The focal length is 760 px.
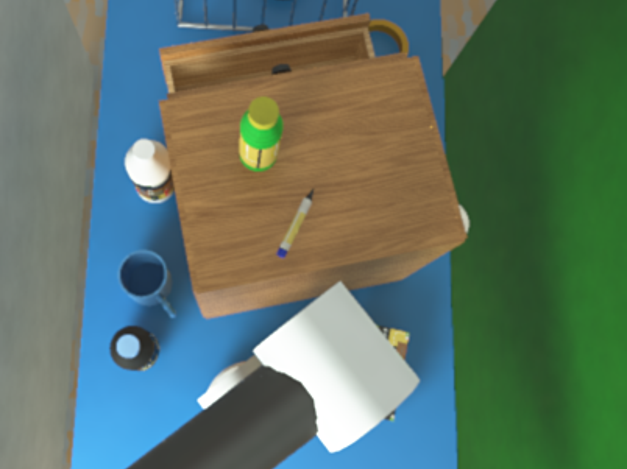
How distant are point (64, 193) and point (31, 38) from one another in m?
0.47

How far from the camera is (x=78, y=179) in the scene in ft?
6.59

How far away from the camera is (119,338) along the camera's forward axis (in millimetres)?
1040

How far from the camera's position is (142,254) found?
1096 millimetres

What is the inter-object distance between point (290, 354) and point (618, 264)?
750 mm

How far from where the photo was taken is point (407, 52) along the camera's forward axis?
4.150ft

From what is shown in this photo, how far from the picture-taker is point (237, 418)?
64.3 centimetres

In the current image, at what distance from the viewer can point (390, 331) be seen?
1.13 m

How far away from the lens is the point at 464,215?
3.813 ft

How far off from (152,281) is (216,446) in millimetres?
565

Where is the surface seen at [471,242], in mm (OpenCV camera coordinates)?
(394, 19, 1927)

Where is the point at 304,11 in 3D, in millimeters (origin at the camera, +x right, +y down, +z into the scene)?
(-14, -383, 1286)

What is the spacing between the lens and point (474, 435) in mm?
1878

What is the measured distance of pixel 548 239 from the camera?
146.9 centimetres

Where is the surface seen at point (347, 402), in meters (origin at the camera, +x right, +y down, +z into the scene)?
(0.027, 0.138, 0.633)

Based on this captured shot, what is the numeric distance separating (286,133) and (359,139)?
3.43 inches
